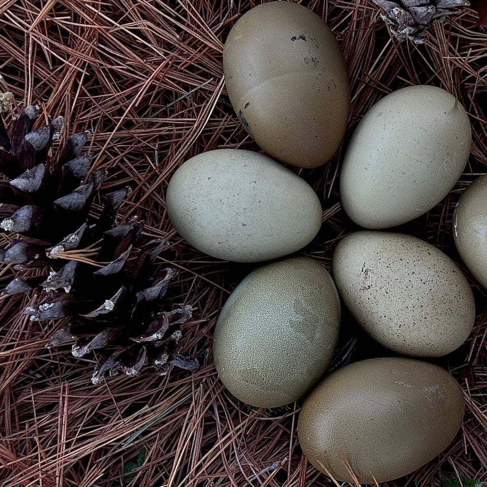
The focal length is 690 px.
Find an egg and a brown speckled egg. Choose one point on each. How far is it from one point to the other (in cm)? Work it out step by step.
Egg: pixel (241, 206), depth ≈ 22.4 cm
Brown speckled egg: pixel (277, 331), depth ≈ 22.2 cm
Gap in the image plane ≈ 4.2 cm
Depth gap = 22.4 − 22.2 = 0.2 cm
Straight-line distance = √(gap in the image plane² + depth gap²) = √(4.2² + 0.2²) = 4.2 cm
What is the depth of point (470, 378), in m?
0.25
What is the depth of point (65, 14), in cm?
23.8
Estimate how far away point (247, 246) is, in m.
0.23
